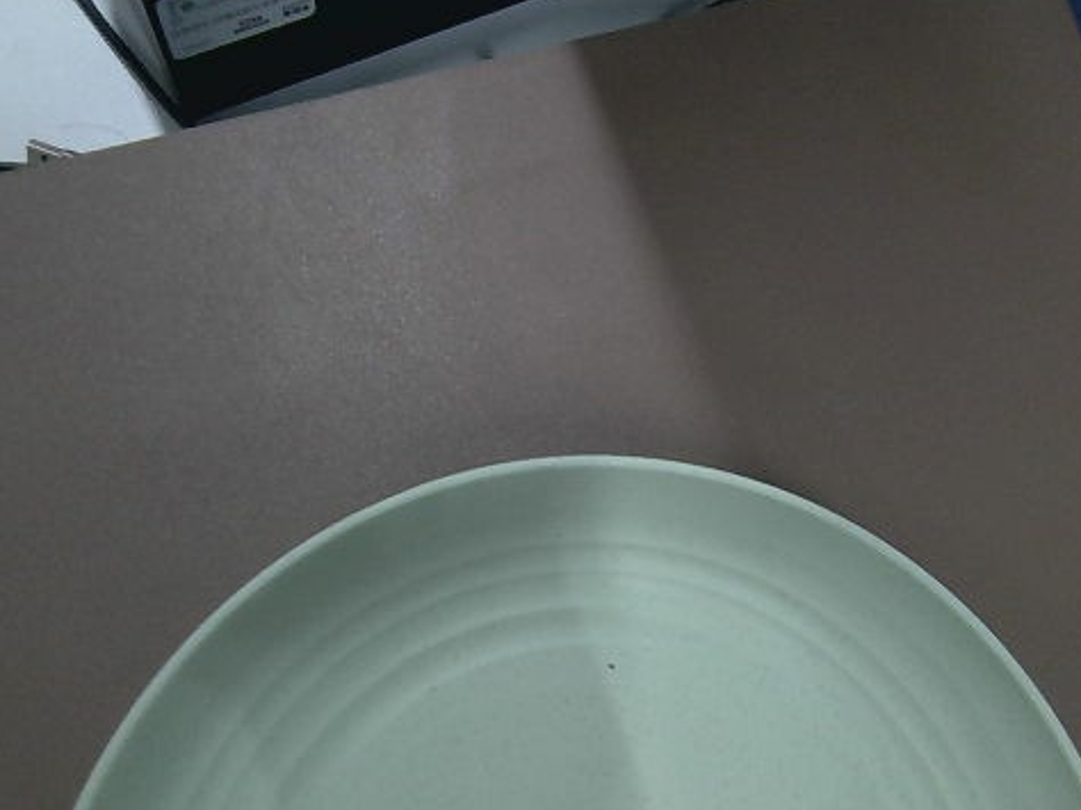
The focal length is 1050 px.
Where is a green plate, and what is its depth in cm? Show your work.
Position in the image: (388, 690)
Edges: (110, 743), (1070, 743)
Span in the image = 1070 − 110 = 960 px
Real span ≈ 20.7 cm
Depth = focal length × real span ÷ span in the image = 1050 × 20.7 ÷ 960 = 22.6 cm
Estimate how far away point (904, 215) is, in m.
0.293
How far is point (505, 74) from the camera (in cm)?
28.8
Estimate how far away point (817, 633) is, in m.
0.252
